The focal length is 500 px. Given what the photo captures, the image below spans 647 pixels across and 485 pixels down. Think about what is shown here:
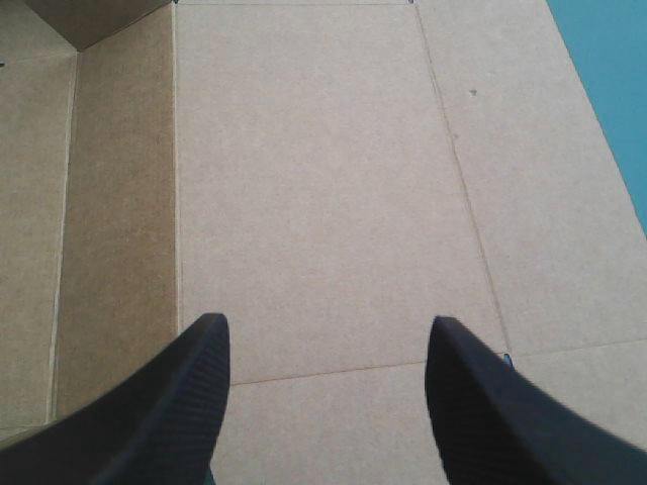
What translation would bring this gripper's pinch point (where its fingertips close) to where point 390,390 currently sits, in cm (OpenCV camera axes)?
(3.7, 6.4, 15.8)

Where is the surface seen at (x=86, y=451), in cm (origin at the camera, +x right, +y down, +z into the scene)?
(-3.1, 3.0, 6.6)

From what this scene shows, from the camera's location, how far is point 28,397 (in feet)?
1.00

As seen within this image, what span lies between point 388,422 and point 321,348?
0.177 ft

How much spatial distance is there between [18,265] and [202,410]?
11.84 inches

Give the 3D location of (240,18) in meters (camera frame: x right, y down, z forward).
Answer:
(-0.066, -0.162, 0.405)

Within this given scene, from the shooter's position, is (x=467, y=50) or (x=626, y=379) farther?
(x=467, y=50)

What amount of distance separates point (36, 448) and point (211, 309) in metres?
0.24

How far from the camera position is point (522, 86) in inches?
14.22

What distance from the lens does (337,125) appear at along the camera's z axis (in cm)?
36.0

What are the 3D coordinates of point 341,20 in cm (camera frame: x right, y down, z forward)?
(1.5, -15.8, 40.0)

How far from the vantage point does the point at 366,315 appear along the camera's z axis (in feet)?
0.98

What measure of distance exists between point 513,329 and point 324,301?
0.368ft

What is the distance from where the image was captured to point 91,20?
39.6cm

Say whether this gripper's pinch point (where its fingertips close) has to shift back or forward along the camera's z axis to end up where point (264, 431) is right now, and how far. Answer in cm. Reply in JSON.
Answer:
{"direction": "forward", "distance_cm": 14.9}

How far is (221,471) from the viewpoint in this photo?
0.865 feet

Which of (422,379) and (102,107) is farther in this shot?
(102,107)

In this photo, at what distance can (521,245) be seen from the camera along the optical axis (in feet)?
1.03

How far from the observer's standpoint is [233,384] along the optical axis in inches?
11.18

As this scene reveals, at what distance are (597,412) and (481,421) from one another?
0.774ft

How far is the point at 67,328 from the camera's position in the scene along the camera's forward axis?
0.32 metres

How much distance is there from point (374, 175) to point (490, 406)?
26.6cm

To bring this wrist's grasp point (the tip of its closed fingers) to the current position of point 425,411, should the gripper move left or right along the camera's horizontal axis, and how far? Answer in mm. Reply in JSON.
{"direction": "right", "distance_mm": 55}

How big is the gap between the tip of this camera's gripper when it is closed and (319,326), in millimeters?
177
